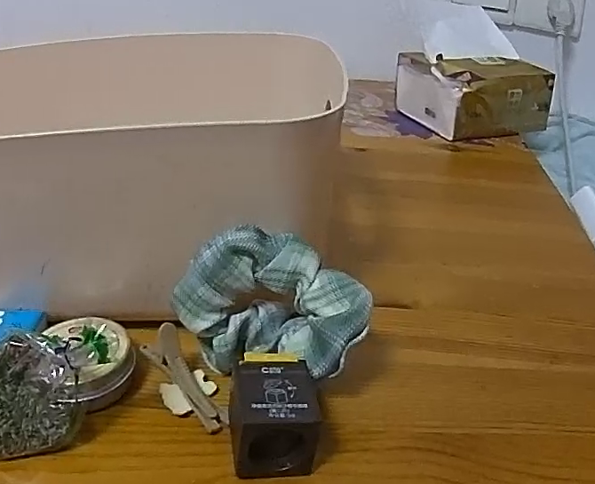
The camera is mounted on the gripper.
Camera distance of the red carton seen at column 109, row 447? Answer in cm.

This photo doesn't show any red carton.

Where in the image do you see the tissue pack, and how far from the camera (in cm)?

column 476, row 97, 57.8 cm

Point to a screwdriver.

I can't see the screwdriver here.

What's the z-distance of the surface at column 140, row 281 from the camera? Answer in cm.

32.3 cm

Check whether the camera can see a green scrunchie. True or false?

true

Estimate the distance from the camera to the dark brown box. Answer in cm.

24.3 cm

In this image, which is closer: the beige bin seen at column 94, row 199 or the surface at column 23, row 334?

the surface at column 23, row 334

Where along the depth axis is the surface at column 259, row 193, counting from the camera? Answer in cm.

30.1 cm

